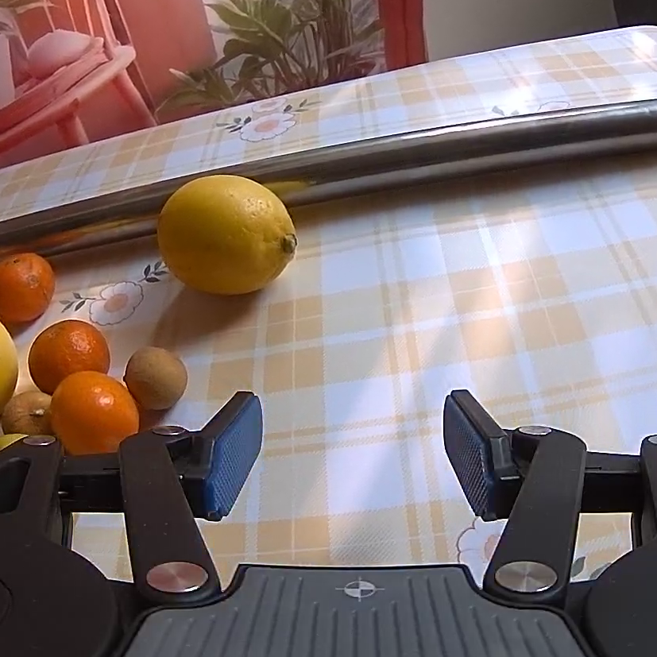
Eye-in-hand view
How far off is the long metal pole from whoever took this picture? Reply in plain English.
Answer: Close to 30.9 cm.
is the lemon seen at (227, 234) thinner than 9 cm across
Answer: yep
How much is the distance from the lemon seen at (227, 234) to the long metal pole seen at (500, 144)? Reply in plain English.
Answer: It comes to 15.3 cm.
